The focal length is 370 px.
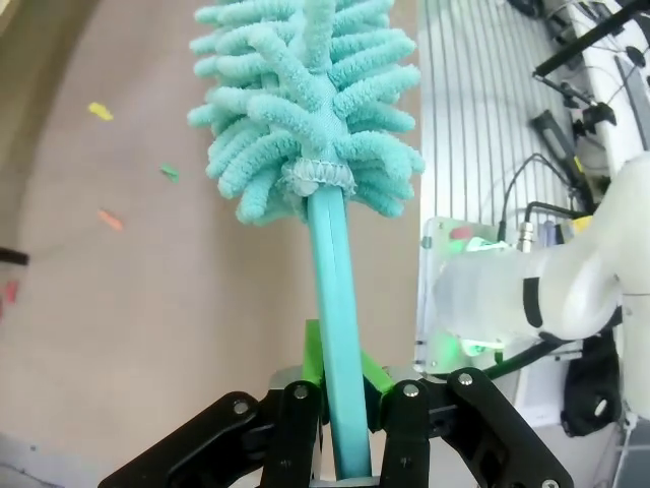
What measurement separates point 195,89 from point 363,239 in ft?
0.77

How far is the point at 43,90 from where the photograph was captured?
0.28m

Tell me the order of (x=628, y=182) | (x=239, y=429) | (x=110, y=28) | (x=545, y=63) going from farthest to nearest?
(x=545, y=63)
(x=110, y=28)
(x=628, y=182)
(x=239, y=429)

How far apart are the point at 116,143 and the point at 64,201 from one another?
0.08m

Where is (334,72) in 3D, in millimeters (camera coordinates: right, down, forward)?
(1, -63, 112)

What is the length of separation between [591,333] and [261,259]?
36.2 centimetres

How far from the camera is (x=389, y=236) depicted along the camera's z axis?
1.227 feet

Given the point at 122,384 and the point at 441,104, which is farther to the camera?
the point at 441,104

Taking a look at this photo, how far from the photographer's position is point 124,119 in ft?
1.01

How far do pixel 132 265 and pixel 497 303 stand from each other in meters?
0.41

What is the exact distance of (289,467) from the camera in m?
0.08

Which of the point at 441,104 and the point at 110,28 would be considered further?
the point at 441,104

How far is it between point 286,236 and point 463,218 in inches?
13.98

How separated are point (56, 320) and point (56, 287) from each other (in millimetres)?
31

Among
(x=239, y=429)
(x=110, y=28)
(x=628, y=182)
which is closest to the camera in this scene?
(x=239, y=429)

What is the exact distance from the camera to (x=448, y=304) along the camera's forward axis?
1.709ft

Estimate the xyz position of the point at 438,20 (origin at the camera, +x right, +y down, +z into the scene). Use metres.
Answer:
(0.221, -0.499, 0.631)

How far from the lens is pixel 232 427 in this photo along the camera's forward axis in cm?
9.3

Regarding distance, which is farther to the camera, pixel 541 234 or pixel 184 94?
pixel 541 234

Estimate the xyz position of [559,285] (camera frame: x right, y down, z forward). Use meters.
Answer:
(0.233, 0.025, 0.327)

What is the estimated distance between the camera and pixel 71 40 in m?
0.30

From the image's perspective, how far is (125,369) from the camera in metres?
0.29

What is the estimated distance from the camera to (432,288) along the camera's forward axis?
1.795ft
